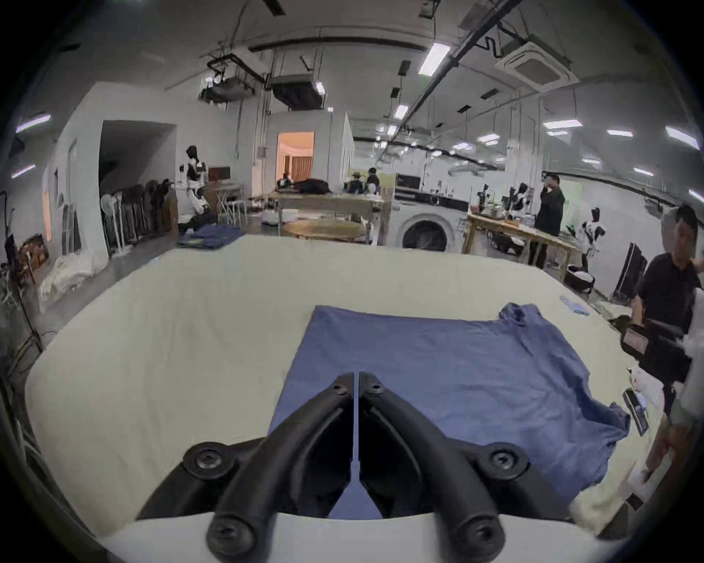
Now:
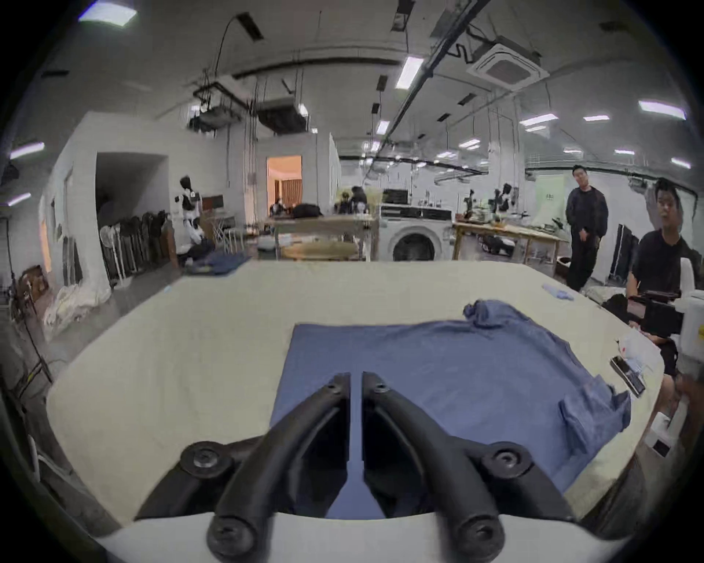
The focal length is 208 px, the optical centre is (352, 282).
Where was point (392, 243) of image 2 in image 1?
[403, 228]
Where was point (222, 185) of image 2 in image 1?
[230, 156]
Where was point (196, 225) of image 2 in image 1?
[200, 196]
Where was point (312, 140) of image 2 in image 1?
[327, 119]
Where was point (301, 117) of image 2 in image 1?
[318, 95]
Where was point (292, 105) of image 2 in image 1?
[309, 81]
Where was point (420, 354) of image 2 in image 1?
[439, 369]
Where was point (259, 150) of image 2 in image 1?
[271, 124]
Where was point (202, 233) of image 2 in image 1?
[205, 203]
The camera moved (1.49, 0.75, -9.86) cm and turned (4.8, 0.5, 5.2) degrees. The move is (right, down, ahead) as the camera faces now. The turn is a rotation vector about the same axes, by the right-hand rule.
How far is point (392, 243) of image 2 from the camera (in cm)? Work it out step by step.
In image 1: (403, 228)
Lens distortion: small
Without the rotation = (403, 228) rotated by (-4.8, -0.5, -5.2) degrees = (396, 242)
Parallax in x = 396 - 392 = 4 px, too small to triangulate
Depth ≈ 155.2 cm
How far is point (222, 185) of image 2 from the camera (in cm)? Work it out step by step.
In image 1: (230, 156)
Lens distortion: too large to triangulate
Depth ≈ 484.2 cm
